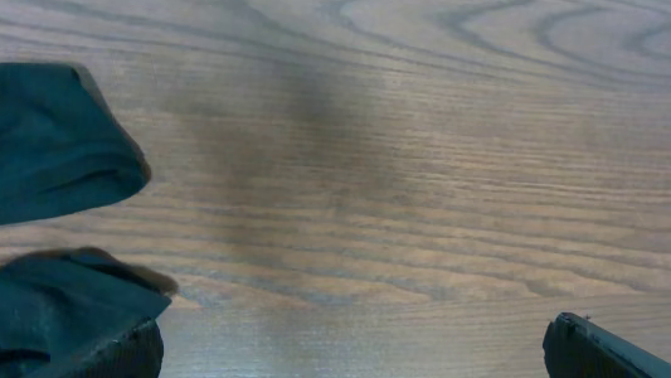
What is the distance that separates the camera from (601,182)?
34.7 centimetres

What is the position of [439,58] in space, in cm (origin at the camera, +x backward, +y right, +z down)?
(-36.3, 9.4, -11.7)

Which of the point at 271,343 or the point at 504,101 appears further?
the point at 504,101

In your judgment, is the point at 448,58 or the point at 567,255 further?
the point at 448,58

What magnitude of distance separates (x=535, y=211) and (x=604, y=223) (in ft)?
0.214

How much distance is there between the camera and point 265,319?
10.99 inches

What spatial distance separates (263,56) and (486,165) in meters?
0.206

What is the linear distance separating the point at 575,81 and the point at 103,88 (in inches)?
16.09

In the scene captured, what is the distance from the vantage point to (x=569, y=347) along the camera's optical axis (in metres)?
0.083

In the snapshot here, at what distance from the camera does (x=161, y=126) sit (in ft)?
1.020

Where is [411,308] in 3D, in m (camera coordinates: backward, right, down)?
(-0.294, 0.055, 0.086)

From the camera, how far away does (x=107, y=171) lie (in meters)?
0.278

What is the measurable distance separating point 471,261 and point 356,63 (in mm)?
189

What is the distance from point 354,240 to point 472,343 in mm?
114

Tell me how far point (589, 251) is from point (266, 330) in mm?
266

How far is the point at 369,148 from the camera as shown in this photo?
0.328 m

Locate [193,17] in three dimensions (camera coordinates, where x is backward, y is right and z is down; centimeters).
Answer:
(-34.2, -11.7, -14.2)

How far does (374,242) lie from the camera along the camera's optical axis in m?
0.305

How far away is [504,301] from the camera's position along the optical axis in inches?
11.97

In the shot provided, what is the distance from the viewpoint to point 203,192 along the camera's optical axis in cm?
30.0

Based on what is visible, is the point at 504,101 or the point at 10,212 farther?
the point at 504,101
